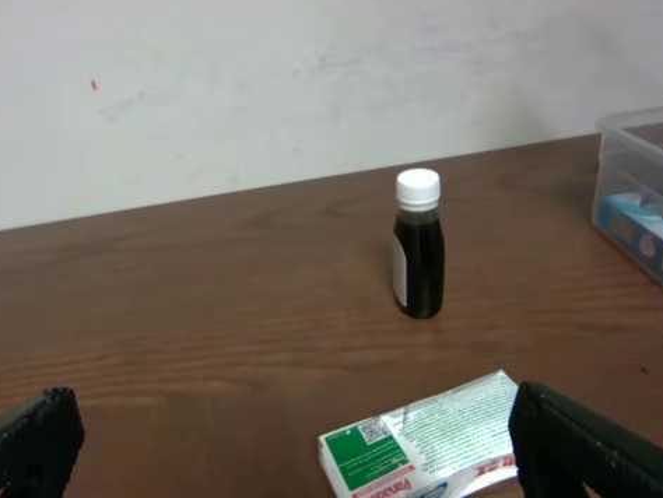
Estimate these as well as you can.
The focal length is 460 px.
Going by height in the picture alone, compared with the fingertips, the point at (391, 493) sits lower.
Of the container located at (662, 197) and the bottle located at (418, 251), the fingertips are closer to the bottle.
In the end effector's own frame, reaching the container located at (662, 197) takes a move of 11.2 inches to the right, 1.7 inches down and 9.9 inches forward.
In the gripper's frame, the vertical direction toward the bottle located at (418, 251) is down.
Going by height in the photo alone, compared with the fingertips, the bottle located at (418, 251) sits higher.
